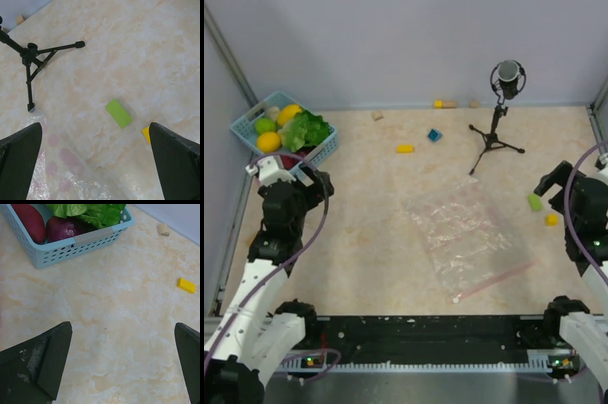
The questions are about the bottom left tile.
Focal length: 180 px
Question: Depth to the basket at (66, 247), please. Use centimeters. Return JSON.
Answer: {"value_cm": 31.8}

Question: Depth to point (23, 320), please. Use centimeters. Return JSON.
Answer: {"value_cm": 31.2}

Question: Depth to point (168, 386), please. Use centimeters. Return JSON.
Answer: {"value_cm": 35.0}

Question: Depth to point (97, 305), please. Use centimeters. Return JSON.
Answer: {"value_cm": 36.1}

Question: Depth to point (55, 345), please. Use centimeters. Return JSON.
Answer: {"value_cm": 12.0}

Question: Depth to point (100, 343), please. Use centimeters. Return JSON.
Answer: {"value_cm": 33.7}

